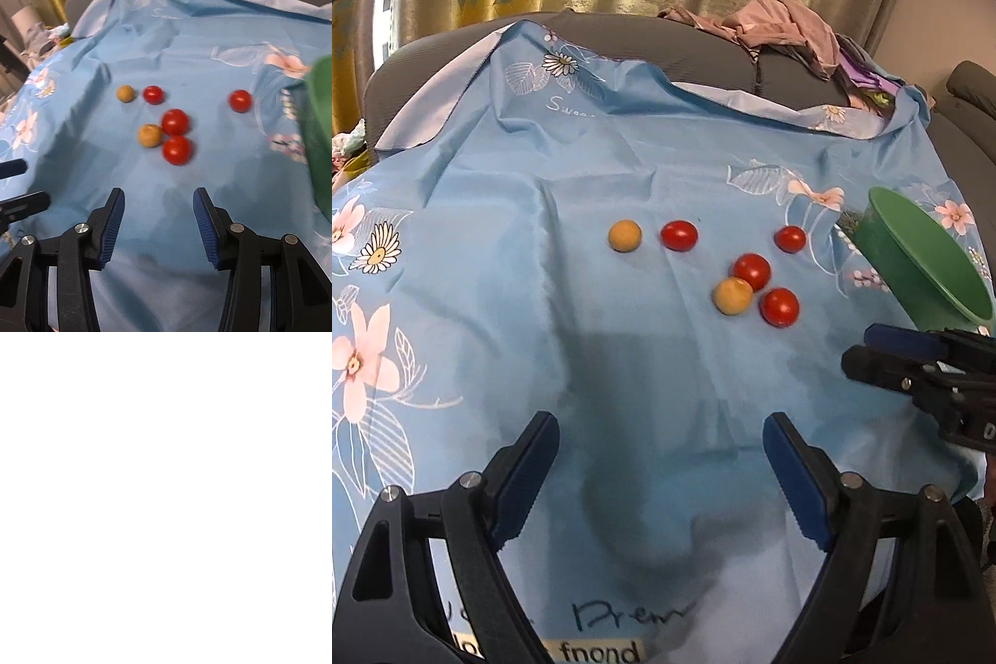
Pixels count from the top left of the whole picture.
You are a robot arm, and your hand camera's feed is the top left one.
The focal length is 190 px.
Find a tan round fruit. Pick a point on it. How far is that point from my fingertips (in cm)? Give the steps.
Where the fingertips would meet: at (160, 195), depth ≈ 12.9 cm
Tan round fruit: at (150, 135), depth ≈ 19.4 cm
Ahead = object depth − fingertip depth = 19.4 − 12.9 = 6.5 cm
Right of the fingertips ≈ -1.0 cm
Down from the fingertips ≈ -4.5 cm
Distance = √(ahead² + right² + down²) = √(6.5² + (-1.0)² + (-4.5)²) = 8.0 cm
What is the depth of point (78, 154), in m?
0.232
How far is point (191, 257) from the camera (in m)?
0.126
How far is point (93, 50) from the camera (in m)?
0.409
